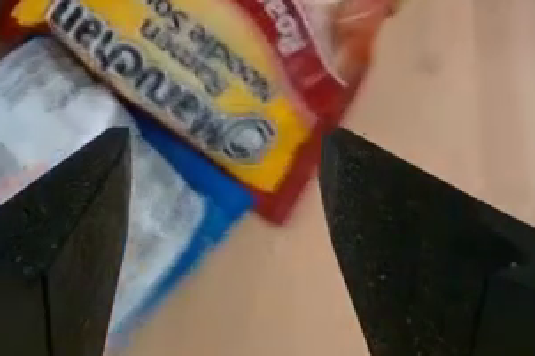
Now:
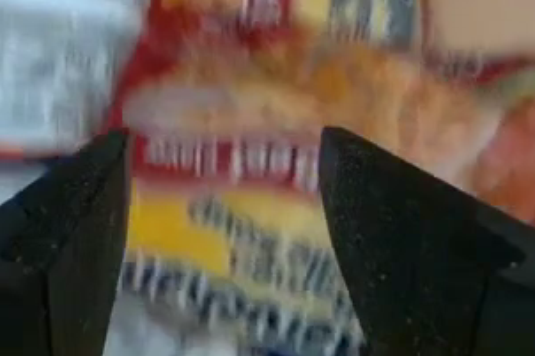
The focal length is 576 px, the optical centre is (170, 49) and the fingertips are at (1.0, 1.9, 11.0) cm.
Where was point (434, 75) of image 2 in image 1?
out of view
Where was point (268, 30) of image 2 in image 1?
out of view
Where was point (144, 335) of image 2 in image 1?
[48, 71]
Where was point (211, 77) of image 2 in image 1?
out of view
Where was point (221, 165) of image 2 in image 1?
out of view
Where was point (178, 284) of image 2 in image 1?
[94, 33]
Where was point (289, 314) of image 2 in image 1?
[172, 79]
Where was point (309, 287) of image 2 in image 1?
[195, 61]
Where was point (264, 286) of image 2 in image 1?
[162, 51]
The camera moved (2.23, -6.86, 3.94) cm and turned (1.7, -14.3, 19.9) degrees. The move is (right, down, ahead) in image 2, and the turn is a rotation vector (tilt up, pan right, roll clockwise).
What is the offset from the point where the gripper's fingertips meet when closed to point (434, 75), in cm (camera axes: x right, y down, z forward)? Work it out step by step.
Same point in image 1: out of view, so can't triangulate
Depth ≈ 16.0 cm
Right of the camera = (x - centre x) * depth / focal length = (434 - 170) * 16.0 / 576 = 7.3 cm
Down from the camera = (y - centre y) * depth / focal length = (75 - 49) * 16.0 / 576 = 0.7 cm
From the fingertips = (right, down, depth) - fingertips = (7.3, 0.7, 16.0) - (1.0, 1.9, 11.0) = (6.3, -1.2, 5.0) cm
Between the fingers? no
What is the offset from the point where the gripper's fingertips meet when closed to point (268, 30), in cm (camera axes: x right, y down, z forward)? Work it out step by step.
Same point in image 1: out of view, so can't triangulate
Depth ≈ 18.1 cm
Right of the camera = (x - centre x) * depth / focal length = (268 - 170) * 18.1 / 576 = 3.1 cm
Down from the camera = (y - centre y) * depth / focal length = (30 - 49) * 18.1 / 576 = -0.6 cm
From the fingertips = (right, down, depth) - fingertips = (3.1, -0.6, 18.1) - (1.0, 1.9, 11.0) = (2.1, -2.5, 7.1) cm
Between the fingers? no
